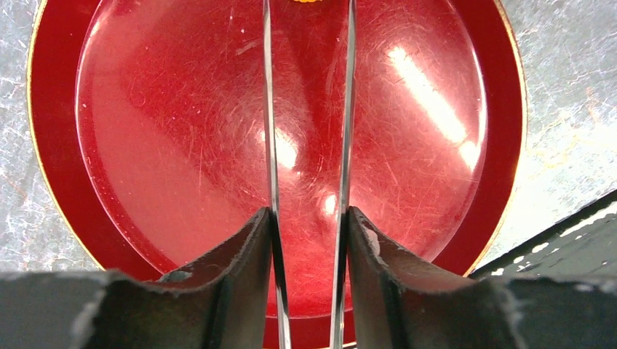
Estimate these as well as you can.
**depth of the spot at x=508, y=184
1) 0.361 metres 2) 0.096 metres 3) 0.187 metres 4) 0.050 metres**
3) 0.187 metres

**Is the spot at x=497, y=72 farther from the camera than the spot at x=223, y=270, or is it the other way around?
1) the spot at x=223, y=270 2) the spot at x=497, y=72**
2) the spot at x=497, y=72

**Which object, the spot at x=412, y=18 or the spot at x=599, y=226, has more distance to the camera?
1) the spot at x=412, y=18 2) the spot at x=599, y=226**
2) the spot at x=599, y=226

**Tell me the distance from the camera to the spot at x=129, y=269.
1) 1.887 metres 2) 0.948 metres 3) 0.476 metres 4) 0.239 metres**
4) 0.239 metres

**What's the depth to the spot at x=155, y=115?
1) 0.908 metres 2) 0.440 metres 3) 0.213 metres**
3) 0.213 metres

